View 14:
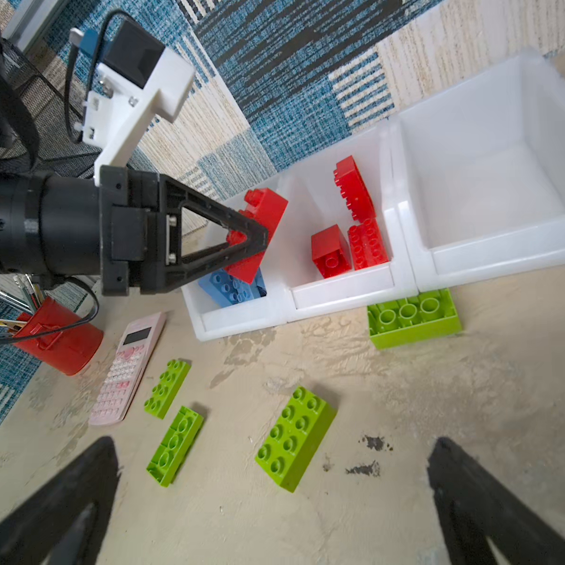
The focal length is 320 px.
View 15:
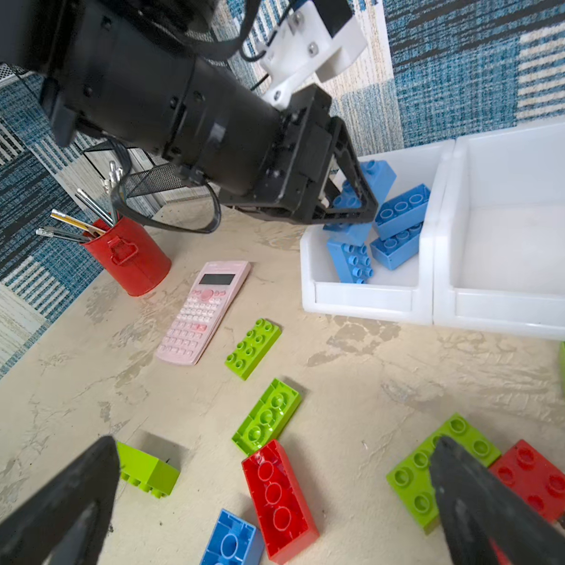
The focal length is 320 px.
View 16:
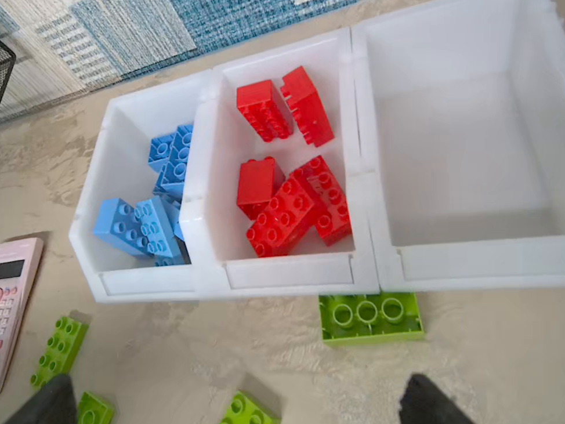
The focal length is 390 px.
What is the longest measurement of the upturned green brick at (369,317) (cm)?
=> 6.3
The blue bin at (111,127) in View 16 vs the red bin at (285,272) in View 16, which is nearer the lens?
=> red bin
